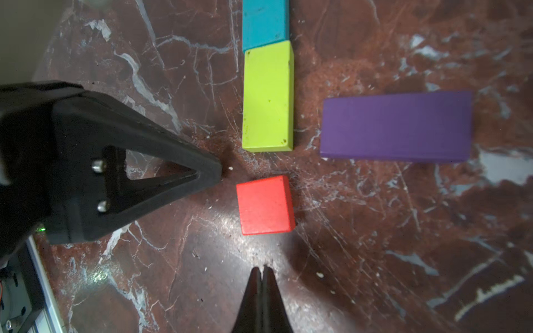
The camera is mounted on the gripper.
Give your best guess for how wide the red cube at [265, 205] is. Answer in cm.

Just about 3.2 centimeters.

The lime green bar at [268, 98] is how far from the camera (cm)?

The camera is 11.2 centimeters from the lime green bar at [268, 98].

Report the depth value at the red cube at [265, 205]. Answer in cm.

10.8 centimeters.

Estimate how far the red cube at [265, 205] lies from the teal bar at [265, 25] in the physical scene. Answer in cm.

Roughly 10.4 centimeters.

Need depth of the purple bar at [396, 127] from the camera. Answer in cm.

About 8.8 centimeters from the camera.

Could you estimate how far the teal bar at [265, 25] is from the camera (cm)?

Somewhere near 11.7 centimeters.

